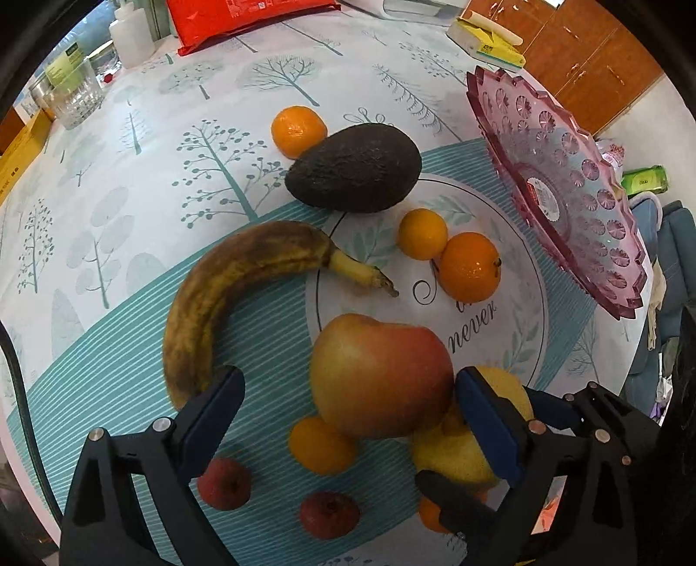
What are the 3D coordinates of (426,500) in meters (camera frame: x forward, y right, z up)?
(0.120, 0.048, -0.123)

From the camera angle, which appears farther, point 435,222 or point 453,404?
point 435,222

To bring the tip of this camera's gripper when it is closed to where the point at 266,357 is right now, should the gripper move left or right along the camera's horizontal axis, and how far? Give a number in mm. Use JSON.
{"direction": "left", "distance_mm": 46}

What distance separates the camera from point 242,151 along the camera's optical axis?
0.571ft

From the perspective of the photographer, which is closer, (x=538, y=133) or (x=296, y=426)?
(x=296, y=426)

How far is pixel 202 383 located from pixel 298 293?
7.6 cm

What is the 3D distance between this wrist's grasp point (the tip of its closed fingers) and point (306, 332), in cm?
3.5

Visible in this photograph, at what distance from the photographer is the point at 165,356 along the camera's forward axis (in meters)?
0.114

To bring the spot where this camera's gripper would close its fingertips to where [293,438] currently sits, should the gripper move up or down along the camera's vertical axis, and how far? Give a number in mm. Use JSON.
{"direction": "down", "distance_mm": 38}

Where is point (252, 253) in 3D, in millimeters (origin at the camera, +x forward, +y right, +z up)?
(130, -48, 21)

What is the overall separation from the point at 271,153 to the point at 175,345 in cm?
15.0

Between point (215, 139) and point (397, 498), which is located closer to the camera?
point (397, 498)

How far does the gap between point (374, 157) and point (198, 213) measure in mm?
122

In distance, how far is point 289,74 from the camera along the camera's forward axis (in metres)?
0.204

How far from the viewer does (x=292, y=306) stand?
0.156m

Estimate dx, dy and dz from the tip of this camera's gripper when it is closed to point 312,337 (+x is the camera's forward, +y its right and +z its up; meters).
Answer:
(0.023, -0.019, 0.011)

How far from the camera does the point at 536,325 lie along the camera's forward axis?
18.2 cm

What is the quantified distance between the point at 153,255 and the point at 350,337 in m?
0.145

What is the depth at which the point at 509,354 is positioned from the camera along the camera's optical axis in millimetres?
172

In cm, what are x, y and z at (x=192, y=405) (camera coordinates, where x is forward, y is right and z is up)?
(7.8, -5.4, -3.9)

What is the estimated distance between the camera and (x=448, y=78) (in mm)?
247

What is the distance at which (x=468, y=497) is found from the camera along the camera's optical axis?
0.081m

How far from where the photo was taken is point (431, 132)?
21.0 cm

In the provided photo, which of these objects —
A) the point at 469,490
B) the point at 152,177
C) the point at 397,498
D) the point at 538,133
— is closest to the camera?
the point at 469,490

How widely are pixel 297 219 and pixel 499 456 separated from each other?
16.7 centimetres

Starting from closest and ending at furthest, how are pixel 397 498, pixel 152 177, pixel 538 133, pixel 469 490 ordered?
pixel 469 490 → pixel 397 498 → pixel 152 177 → pixel 538 133
